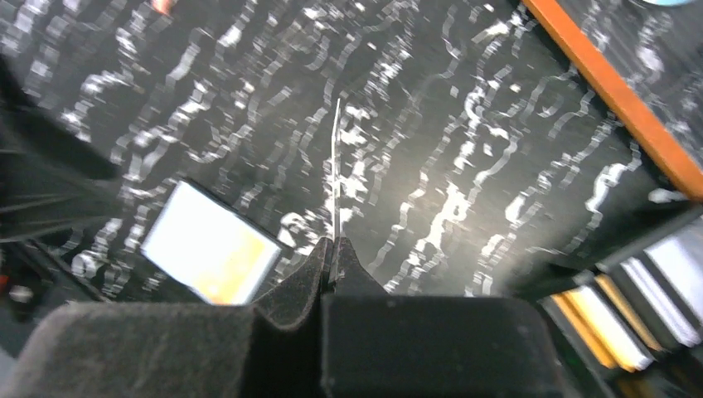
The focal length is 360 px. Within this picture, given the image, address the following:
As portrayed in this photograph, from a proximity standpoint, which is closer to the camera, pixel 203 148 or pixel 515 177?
pixel 515 177

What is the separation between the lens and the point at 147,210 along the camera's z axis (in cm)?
42.3

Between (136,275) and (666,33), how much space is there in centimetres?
60.1

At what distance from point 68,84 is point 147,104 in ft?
0.407

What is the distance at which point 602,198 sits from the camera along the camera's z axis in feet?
1.097

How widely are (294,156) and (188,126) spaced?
0.138 meters

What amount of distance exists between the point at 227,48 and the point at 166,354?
454 millimetres

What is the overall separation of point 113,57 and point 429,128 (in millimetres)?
404

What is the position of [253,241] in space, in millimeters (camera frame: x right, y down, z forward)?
(-106, 42, 384)

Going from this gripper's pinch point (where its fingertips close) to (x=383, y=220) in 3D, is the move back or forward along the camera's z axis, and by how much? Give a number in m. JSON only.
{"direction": "forward", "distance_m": 0.221}

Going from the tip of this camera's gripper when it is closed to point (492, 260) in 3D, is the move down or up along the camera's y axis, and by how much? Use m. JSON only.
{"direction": "down", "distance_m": 0.039}

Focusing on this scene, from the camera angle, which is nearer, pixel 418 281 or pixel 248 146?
pixel 418 281

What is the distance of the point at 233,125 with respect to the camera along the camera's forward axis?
410 mm

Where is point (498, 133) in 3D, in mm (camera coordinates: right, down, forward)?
(146, -69, 356)

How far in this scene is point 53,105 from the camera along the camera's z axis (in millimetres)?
461

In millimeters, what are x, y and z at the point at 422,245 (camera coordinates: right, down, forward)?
(71, 42, 361)

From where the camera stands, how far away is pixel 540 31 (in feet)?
1.169

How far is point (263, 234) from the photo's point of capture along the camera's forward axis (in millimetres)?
386

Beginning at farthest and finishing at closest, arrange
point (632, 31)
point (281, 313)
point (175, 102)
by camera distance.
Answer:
point (175, 102) > point (632, 31) > point (281, 313)

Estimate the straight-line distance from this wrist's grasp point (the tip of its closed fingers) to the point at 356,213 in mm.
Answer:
227

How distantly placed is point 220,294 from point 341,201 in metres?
0.164

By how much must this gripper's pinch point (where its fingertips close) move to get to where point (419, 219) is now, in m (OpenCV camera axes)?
(0.075, -0.001, 0.215)

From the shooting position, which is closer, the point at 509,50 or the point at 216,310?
the point at 216,310

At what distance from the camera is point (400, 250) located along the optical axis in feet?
1.197

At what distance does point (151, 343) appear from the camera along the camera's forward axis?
31 mm

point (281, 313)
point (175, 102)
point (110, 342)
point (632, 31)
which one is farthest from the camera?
point (175, 102)

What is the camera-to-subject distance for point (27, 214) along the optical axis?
24.0 cm
